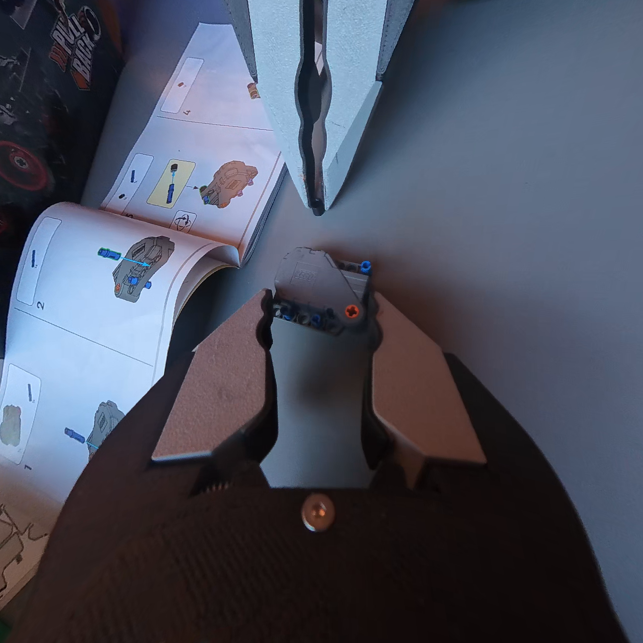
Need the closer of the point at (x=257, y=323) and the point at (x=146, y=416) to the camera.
Pretty sure it's the point at (x=146, y=416).
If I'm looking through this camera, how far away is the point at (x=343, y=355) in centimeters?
About 15.0 centimeters.
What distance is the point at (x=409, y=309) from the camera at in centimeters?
Maybe 15.0 centimeters.
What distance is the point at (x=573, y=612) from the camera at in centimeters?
Depth: 4.2 centimeters.
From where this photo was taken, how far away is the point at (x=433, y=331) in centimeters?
14.5 centimeters, roughly.
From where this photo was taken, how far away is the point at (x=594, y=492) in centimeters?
11.8 centimeters, roughly.
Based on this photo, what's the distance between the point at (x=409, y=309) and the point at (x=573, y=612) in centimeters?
The distance is about 11.9 centimeters.
